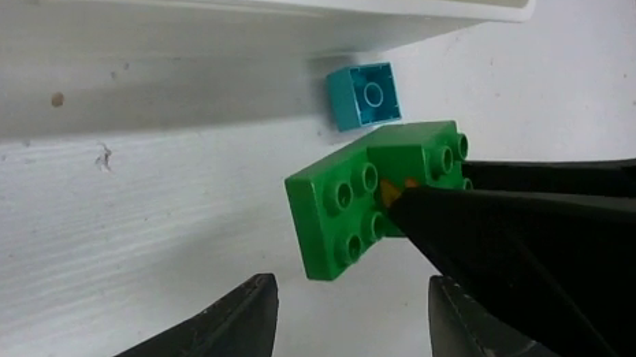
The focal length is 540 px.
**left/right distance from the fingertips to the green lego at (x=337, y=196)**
Left by 0.6 centimetres.

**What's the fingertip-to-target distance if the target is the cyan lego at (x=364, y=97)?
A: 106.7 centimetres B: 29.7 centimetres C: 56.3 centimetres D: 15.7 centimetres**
D: 15.7 centimetres

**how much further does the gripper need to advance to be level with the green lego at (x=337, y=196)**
1.9 centimetres.

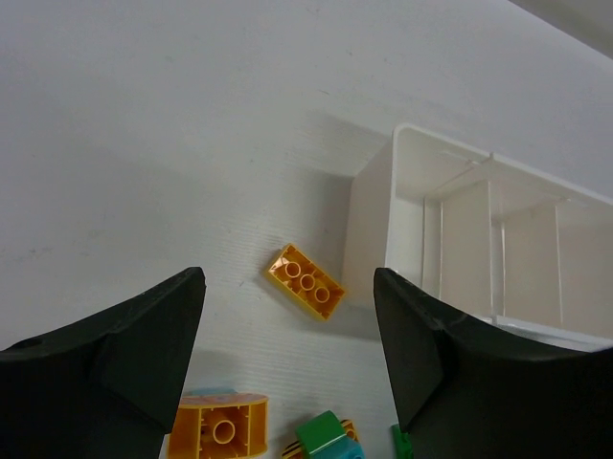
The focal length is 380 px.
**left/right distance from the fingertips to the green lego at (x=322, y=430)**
Right by 1.6 centimetres.

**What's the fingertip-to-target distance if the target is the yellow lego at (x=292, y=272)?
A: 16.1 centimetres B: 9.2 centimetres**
A: 16.1 centimetres

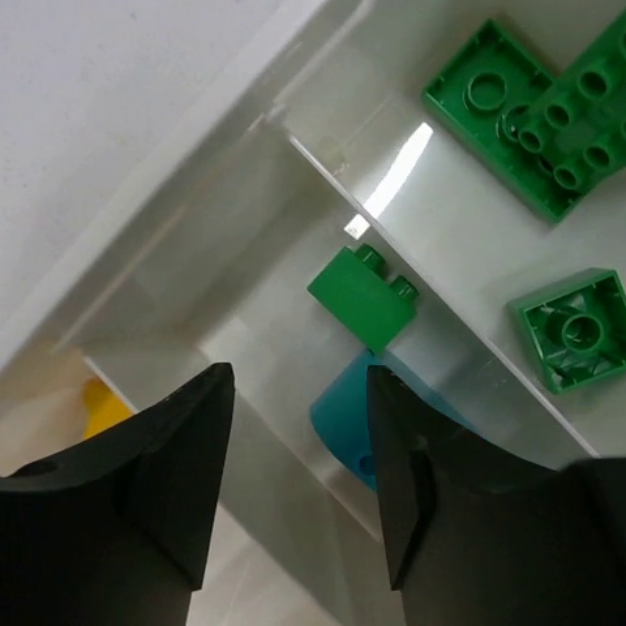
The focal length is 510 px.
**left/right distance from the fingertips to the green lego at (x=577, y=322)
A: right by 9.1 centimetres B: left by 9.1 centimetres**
A: right by 9.1 centimetres

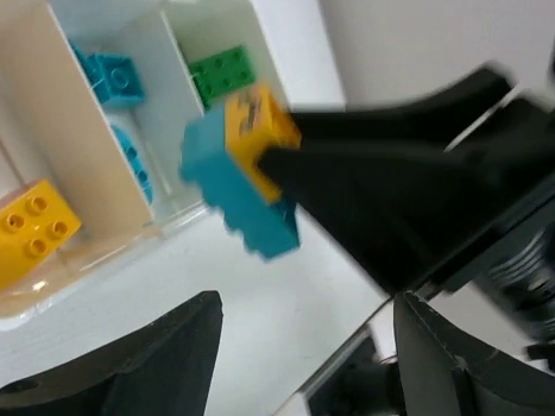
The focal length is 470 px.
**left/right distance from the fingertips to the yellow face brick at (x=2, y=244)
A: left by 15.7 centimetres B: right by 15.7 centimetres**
A: left by 15.7 centimetres

